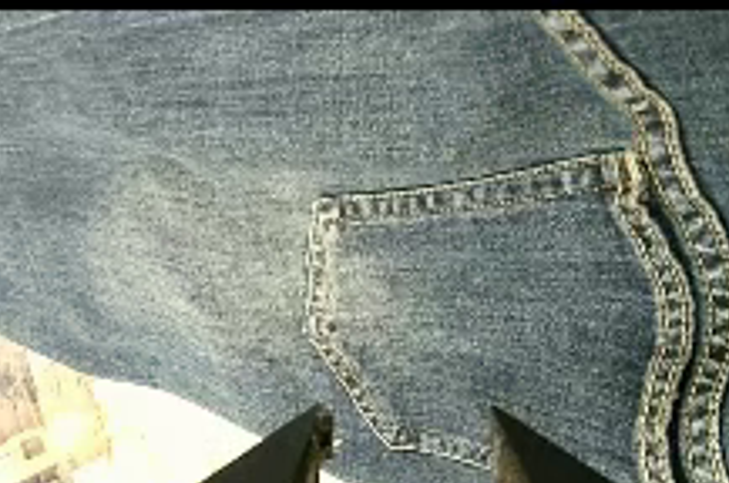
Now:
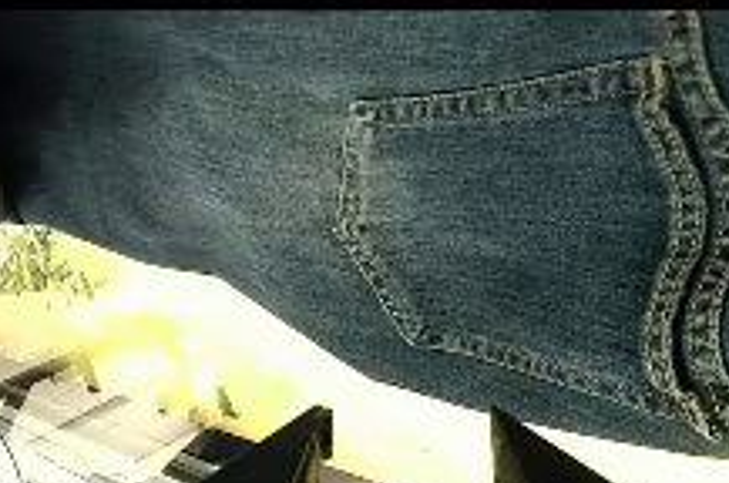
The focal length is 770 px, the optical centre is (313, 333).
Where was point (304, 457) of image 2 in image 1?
on the gripper
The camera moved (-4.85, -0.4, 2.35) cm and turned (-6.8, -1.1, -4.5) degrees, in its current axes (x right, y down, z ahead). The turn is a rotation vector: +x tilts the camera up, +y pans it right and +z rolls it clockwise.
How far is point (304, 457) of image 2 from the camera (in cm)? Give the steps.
Match in image 1: it moves with the camera, so can't triangulate
Estimated depth: about 13.7 cm
